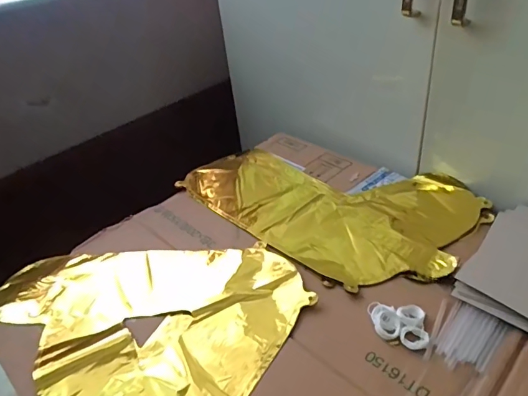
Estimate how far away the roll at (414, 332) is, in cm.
42.5
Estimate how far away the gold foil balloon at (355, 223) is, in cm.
63.1
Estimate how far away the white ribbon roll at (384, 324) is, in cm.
44.5
